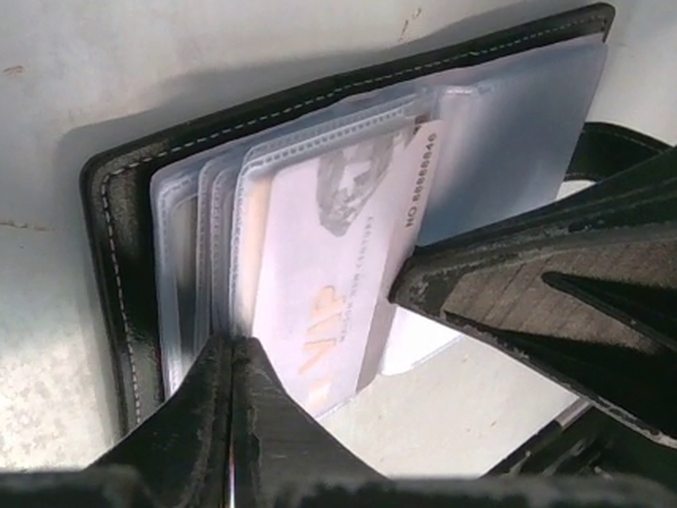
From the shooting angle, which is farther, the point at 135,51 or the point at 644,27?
the point at 644,27

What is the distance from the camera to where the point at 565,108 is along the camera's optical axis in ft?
0.652

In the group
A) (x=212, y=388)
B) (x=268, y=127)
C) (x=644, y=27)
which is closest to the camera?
(x=212, y=388)

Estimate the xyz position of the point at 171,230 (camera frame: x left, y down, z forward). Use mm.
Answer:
(32, -5, 127)

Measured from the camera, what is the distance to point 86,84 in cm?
10.8

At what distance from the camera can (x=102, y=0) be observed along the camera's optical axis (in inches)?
4.06

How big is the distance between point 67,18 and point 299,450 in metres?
0.073

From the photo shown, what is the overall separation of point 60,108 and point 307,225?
56 millimetres

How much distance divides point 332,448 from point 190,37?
7.4cm

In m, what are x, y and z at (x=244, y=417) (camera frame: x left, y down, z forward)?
(0.014, 0.023, 0.096)

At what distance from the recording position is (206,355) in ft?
0.411

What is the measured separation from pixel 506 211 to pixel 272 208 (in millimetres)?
96

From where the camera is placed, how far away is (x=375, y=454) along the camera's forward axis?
0.275 metres

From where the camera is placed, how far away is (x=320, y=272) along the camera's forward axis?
0.156 meters

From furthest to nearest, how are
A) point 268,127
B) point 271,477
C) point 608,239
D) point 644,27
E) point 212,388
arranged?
point 644,27, point 608,239, point 268,127, point 212,388, point 271,477

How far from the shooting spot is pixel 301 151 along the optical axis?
13.2 centimetres

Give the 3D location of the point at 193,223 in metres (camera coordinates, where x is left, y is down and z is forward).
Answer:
(0.028, -0.006, 0.130)

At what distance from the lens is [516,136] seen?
0.188 m

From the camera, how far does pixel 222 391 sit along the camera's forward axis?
0.107m

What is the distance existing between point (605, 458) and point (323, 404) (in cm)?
34.4

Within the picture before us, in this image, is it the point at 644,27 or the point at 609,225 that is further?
the point at 644,27

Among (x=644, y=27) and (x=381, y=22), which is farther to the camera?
(x=644, y=27)

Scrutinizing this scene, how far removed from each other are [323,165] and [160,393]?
2.58 inches
